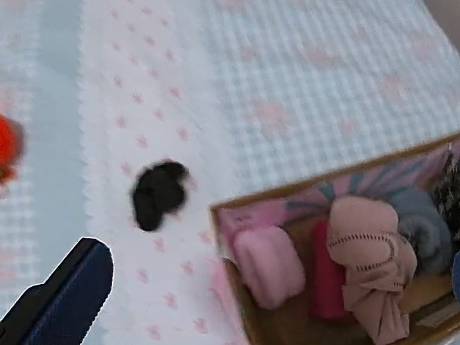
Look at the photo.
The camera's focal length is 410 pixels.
**Was the camera aimed too far left to have the fluffy pink cloth located at (366, 241) centred?**
yes

**Which half of the photo, right or left, would you crop off to keep the small black cloth located at (157, 193)?**
right

